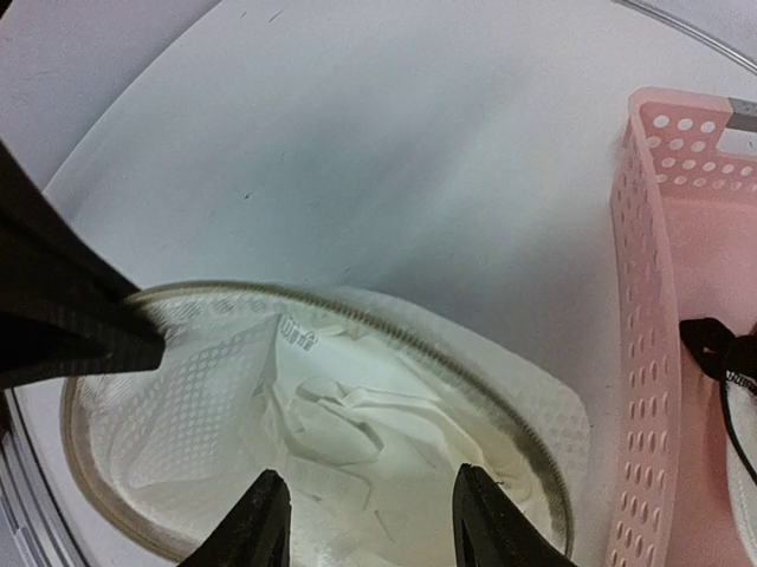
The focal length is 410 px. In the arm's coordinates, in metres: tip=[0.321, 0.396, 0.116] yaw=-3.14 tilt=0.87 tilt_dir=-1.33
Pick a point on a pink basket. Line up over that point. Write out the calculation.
Pink basket: at (684, 195)
Spot straight below the gripper: (428, 463)
Error right in the image: about 0.175 m
Error up in the image: about 0.139 m
Image right, in the arm's axes = (cos(yaw), sin(yaw)) = (cos(-3.14), sin(-3.14)) = (-1.000, -0.002)
Image up, in the arm's axes = (-sin(yaw), cos(yaw)) = (0.002, -1.000)
Move = error right * image right + error up * image up = 0.175 * (-1.000, -0.002) + 0.139 * (0.002, -1.000) = (-0.175, -0.139) m
Target = tip + move = (0.321, 0.396) + (-0.175, -0.139) = (0.146, 0.257) m
Distance to move = sqrt((-0.175)^2 + (-0.139)^2) = 0.223 m
Lined up to begin with (within 0.02 m)? 0.223 >= 0.02, so no
